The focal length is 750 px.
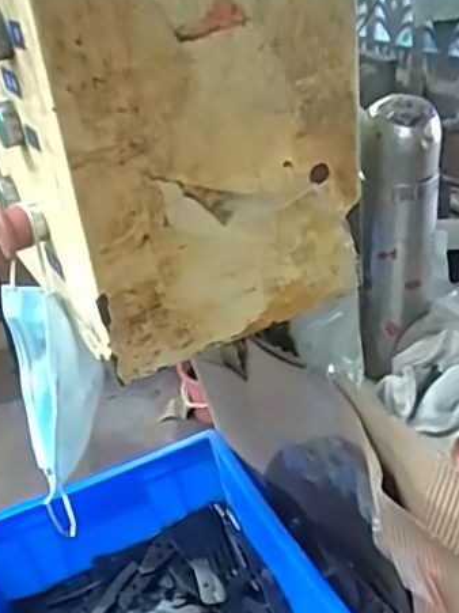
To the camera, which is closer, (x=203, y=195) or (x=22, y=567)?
(x=203, y=195)

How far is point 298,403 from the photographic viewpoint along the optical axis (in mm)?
729

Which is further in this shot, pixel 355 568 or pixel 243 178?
pixel 355 568

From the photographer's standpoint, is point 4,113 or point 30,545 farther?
point 30,545

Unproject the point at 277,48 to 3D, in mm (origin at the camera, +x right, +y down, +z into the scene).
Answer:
(29, -154, 453)

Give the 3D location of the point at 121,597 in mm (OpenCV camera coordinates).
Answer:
(-112, 303, 776)

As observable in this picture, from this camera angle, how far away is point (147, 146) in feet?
1.434

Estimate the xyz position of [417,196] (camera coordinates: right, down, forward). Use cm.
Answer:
(15.0, -8.8, 60.5)

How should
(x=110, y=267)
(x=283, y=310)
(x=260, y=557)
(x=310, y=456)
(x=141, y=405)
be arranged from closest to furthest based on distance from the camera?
(x=110, y=267) → (x=283, y=310) → (x=310, y=456) → (x=260, y=557) → (x=141, y=405)

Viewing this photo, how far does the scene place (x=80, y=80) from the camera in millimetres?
402

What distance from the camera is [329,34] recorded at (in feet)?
1.515

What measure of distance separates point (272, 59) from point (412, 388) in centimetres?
26.0

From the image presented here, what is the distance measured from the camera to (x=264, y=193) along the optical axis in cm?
48.6

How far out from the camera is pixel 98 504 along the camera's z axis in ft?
2.693

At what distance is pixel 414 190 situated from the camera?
606mm

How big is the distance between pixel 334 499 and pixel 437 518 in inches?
7.93

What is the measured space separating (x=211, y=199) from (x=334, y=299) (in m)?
0.143

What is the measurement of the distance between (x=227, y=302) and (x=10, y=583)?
50.3 centimetres

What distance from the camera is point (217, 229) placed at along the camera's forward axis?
0.480m

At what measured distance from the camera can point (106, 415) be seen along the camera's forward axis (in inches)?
86.92

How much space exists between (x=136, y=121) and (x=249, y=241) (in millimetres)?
113

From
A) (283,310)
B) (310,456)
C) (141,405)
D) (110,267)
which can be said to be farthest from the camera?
(141,405)

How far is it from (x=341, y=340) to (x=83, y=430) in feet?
0.683
